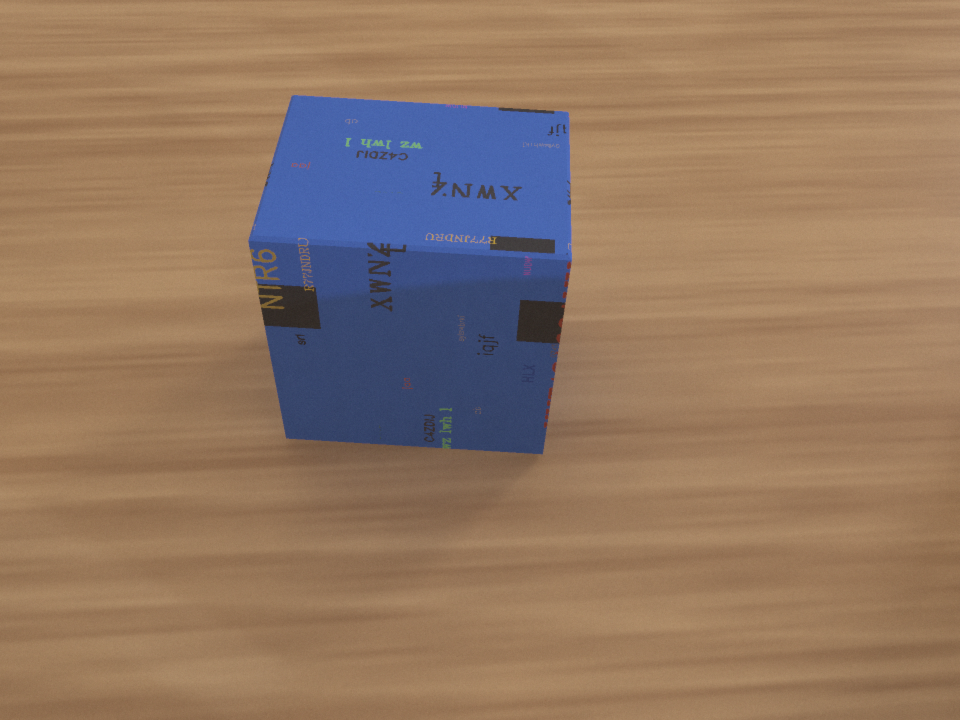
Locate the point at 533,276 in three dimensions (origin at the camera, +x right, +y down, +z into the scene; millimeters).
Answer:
(11, -17, 193)

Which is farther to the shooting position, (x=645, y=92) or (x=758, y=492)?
(x=645, y=92)

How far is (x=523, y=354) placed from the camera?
0.693 ft

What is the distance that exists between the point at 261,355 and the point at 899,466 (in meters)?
0.164

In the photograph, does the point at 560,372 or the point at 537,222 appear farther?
the point at 560,372

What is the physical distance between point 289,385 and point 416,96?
0.491 feet

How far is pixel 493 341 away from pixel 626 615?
67mm

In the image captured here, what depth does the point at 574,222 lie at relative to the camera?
29.6 centimetres

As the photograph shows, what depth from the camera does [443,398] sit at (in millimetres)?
224

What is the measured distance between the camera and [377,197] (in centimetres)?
19.8

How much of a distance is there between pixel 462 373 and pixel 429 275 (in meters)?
0.031

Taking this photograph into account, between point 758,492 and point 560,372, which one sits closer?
point 758,492

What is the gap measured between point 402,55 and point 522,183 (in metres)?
0.170

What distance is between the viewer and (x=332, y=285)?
19.8 centimetres

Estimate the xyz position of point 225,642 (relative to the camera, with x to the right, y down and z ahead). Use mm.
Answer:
(-54, 59, 206)

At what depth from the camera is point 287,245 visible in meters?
0.190

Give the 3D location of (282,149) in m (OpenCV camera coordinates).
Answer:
(-0.042, -0.045, 0.207)

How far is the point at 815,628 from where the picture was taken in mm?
213

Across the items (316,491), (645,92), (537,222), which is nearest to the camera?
(537,222)

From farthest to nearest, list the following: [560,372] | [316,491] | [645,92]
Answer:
[645,92] > [560,372] > [316,491]

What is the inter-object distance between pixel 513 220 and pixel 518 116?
35mm

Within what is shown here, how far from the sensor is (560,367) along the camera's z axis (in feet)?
0.848

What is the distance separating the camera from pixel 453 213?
19.6 cm
